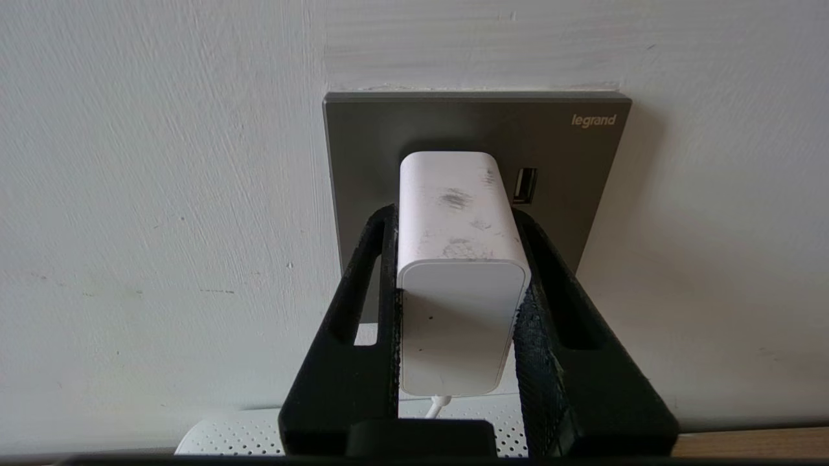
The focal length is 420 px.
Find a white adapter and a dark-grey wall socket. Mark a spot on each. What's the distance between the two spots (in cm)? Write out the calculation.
White adapter: at (453, 206), depth ≈ 10.6 cm
Dark-grey wall socket: at (363, 143), depth ≈ 12.2 cm
Gap in the image plane ≈ 3.2 cm
Depth gap = 12.2 - 10.6 = 1.6 cm
Straight-line distance = √(gap in the image plane² + depth gap²) = √(3.2² + 1.6²) = 3.6 cm
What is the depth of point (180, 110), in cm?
12.2
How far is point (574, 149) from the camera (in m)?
0.127
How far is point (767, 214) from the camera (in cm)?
15.5
